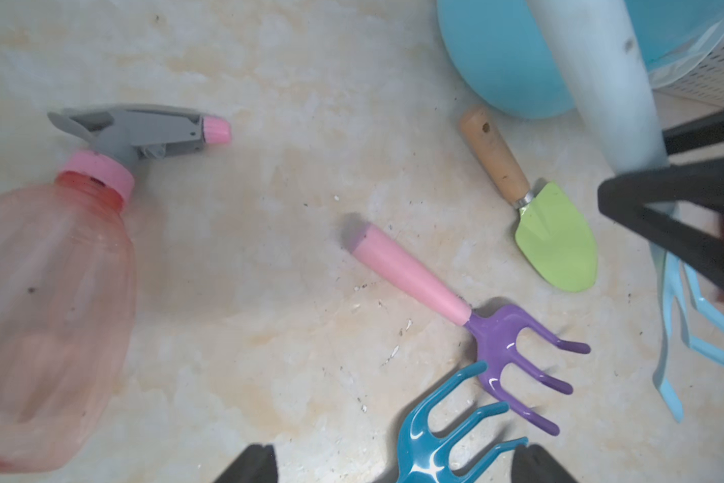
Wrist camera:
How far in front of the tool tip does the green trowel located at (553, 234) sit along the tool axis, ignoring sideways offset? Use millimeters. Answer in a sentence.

In the gripper's forward direction, the gap from the tips to the green trowel located at (553, 234) measures 219 mm.

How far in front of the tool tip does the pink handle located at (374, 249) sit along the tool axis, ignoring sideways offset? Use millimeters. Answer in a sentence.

In the gripper's forward direction, the gap from the tips to the pink handle located at (374, 249) measures 146 mm.

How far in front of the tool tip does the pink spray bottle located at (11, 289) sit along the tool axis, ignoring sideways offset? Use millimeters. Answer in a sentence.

In the gripper's forward direction, the gap from the tips to the pink spray bottle located at (11, 289) measures 52 mm.

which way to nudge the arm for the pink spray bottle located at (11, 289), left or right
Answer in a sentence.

Aligning the TCP with the pink spray bottle located at (11, 289) requires a shift to the left.

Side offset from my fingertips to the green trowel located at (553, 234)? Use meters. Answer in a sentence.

Lining my fingers up with the green trowel located at (553, 234) takes a sideways move of 0.151 m to the right.

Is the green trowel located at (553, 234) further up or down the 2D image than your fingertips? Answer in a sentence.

In the 2D image, the green trowel located at (553, 234) appears further up.

